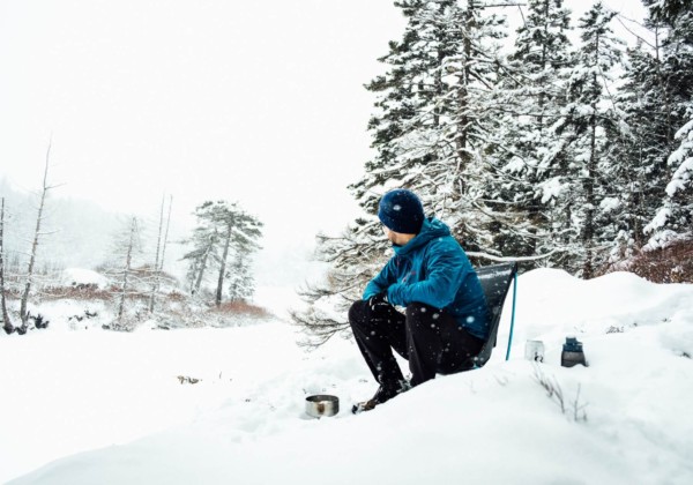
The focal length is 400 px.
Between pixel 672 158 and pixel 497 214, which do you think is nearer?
pixel 497 214

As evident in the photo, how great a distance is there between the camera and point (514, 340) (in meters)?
5.17

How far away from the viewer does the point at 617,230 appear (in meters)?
16.6

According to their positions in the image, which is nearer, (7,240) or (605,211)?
(605,211)

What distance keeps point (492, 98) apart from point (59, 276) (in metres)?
40.0

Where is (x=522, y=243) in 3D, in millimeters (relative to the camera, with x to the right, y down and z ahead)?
(6574, 22, 14812)

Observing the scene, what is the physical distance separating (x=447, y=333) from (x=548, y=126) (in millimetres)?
16949

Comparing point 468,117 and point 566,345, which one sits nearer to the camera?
point 566,345

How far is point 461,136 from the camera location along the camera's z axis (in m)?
8.71

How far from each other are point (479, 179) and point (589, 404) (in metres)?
6.58

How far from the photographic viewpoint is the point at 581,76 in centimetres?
1375

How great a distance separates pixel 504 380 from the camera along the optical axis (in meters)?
1.87

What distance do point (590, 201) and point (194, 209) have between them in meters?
29.6

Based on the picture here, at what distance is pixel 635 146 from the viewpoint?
56.1 feet

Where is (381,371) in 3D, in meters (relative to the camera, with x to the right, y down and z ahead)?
(0.27, 1.00, 3.09)

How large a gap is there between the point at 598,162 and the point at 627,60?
4.08 m

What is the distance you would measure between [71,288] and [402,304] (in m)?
33.6

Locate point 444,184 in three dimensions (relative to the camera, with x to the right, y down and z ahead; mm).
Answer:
(1891, -1130, 7691)

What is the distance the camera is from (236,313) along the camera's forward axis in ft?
103

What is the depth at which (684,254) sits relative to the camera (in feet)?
29.6

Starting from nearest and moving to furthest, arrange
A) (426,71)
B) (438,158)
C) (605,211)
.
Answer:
(438,158) < (426,71) < (605,211)

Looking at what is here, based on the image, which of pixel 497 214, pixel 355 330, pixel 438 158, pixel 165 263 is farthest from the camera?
pixel 165 263

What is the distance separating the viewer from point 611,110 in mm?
14094
